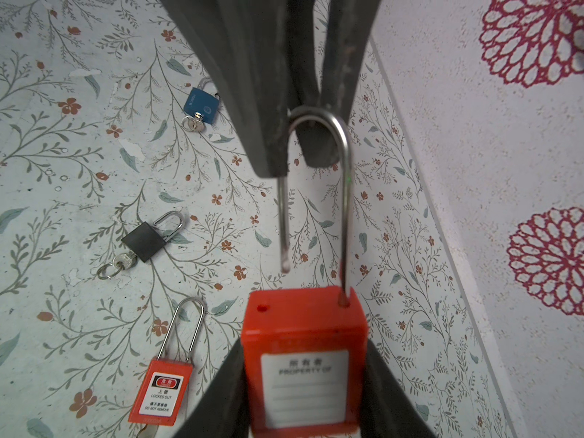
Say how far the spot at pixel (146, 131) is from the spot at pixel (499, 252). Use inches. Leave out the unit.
24.8

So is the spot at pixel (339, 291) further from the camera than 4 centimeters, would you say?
Yes

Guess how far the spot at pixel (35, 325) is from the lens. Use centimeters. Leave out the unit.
23.0

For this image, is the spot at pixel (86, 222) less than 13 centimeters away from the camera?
No

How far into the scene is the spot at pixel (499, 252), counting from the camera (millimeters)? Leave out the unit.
463

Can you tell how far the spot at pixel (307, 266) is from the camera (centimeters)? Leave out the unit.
35.5

